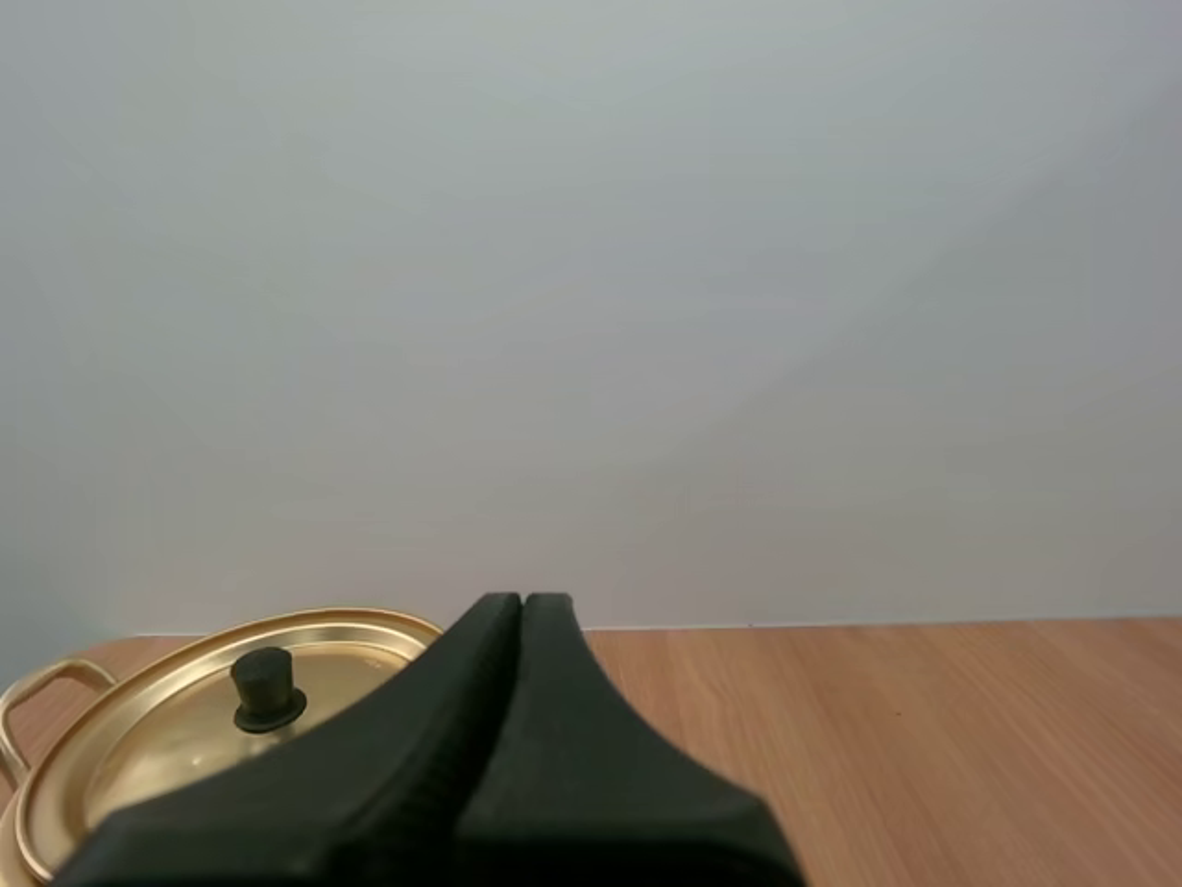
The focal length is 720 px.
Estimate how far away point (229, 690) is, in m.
0.319
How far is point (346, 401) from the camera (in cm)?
46.1
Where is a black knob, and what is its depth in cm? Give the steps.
Position in the image: (272, 701)
Edge pixels: (250, 653), (276, 727)
Apparent size = √((276 - 250)² + (727 - 653)²) = 78 px
Actual size ≈ 3.2 cm
Distance = focal length · actual size / apparent size = 720 · 3.2 / 78 = 29.5 cm
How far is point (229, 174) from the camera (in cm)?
41.3
